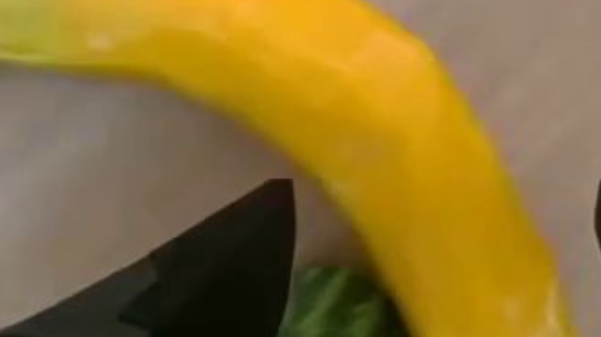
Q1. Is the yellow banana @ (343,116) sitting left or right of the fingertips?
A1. Left.

